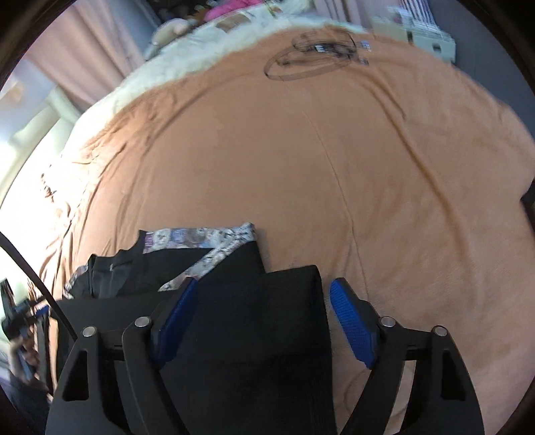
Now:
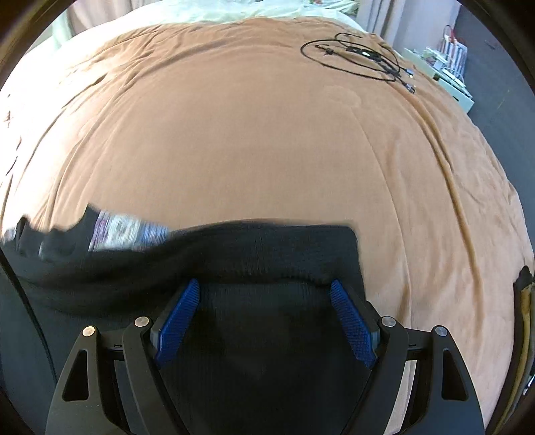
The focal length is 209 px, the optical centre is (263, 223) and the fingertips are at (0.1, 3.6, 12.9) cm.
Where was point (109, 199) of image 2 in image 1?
[153, 226]
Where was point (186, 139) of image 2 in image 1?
[195, 175]
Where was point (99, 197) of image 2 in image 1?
[147, 227]
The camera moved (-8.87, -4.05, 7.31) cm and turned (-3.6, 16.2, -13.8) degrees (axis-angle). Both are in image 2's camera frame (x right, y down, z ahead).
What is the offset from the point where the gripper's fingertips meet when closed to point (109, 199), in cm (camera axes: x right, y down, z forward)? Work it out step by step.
In image 1: (153, 226)
Lens distortion: too large to triangulate
Depth: about 17.6 cm
Right of the camera: about -16.4 cm
Down from the camera: about -2.5 cm
From the fingertips = (right, down, depth) - fingertips = (-16.4, -2.5, 17.6) - (0.1, 3.6, 12.9) = (-16.5, -6.1, 4.7) cm
Between the fingers? no
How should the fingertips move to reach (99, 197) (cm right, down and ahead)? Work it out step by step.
In image 1: (147, 227)
Lens distortion: too large to triangulate
Depth: about 17.8 cm
Right of the camera: about -18.3 cm
Down from the camera: about -2.9 cm
From the fingertips = (right, down, depth) - fingertips = (-18.3, -2.9, 17.8) - (0.1, 3.6, 12.9) = (-18.4, -6.5, 4.9) cm
Between the fingers? no
